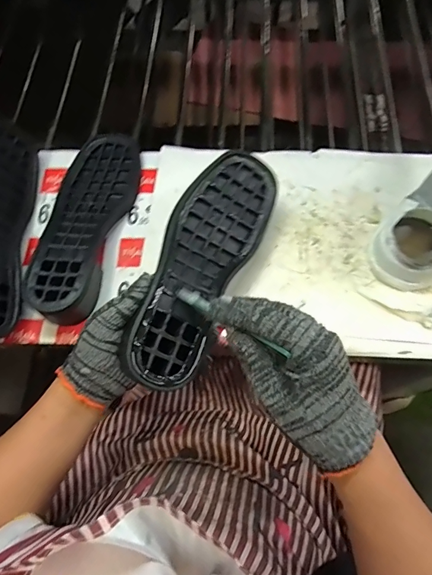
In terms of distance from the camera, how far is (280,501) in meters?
0.413

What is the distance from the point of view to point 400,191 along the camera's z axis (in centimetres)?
50.5

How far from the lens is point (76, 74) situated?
0.678 m

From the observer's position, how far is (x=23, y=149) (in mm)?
502

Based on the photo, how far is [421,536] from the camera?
0.268 meters

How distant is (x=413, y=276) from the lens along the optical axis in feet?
1.410

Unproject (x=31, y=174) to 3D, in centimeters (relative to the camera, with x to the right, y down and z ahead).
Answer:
(-23.3, -14.3, 50.9)

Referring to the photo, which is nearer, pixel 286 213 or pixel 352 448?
pixel 352 448

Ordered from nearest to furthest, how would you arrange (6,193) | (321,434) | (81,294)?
(321,434) → (81,294) → (6,193)

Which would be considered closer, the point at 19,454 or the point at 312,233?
the point at 19,454

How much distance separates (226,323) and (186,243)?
0.135 m

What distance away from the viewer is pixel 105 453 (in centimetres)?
53.0

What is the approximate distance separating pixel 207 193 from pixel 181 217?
42 mm

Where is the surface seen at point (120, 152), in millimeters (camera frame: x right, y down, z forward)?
(-126, -178, 530)

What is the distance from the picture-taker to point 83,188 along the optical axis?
51.2 centimetres

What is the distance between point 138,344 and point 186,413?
271 mm

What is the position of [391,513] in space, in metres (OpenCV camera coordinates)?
(0.117, 0.150, 0.267)

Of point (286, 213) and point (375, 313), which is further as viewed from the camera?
point (286, 213)

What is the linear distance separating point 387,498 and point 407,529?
0.022 m

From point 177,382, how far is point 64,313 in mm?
157

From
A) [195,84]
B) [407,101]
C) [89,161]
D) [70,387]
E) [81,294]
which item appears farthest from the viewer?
[195,84]

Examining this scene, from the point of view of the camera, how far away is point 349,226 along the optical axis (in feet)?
1.608

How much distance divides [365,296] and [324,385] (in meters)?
0.224
